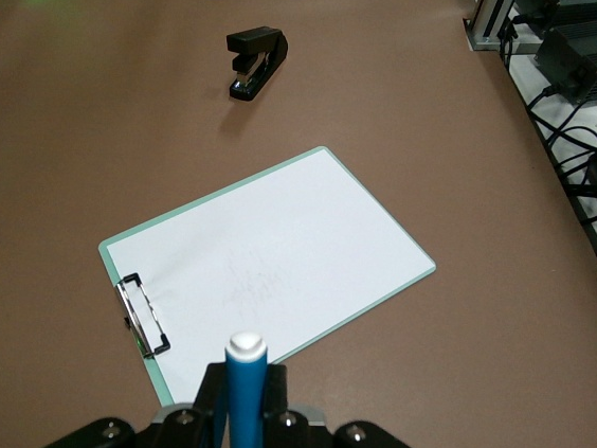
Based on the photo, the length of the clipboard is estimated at 30.9 cm.
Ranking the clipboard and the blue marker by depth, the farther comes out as the clipboard.
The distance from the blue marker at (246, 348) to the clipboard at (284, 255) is 31.0 cm.
